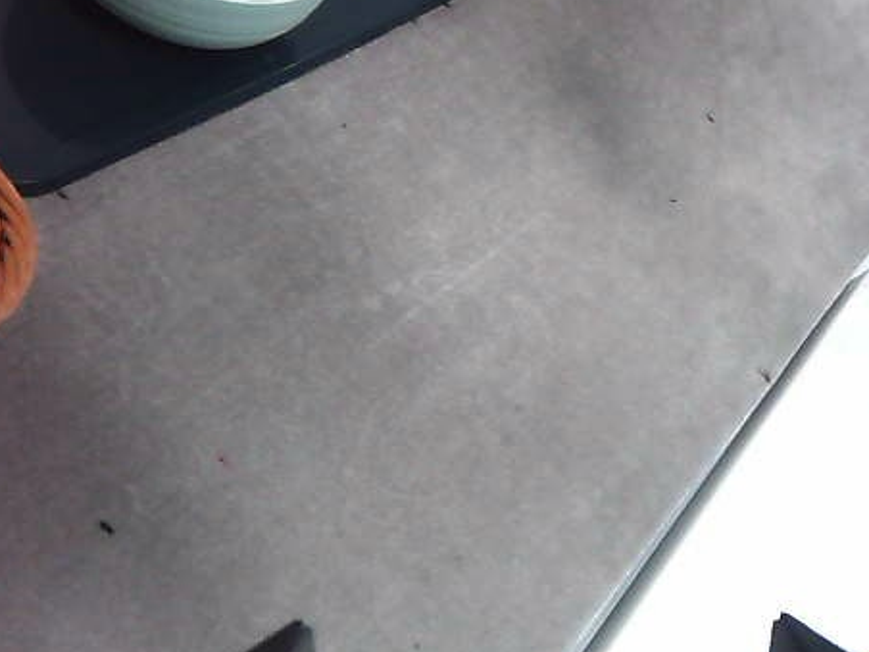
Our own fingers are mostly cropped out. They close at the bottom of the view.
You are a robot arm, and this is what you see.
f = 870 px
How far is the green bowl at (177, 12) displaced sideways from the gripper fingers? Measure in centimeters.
Left: 12.9 cm
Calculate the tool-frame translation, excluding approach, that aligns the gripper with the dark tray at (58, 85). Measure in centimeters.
Left: 17.9 cm and up: 7.8 cm
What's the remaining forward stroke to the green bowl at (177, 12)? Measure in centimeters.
23.3 cm
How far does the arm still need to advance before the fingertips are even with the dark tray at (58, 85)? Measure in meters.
0.240 m
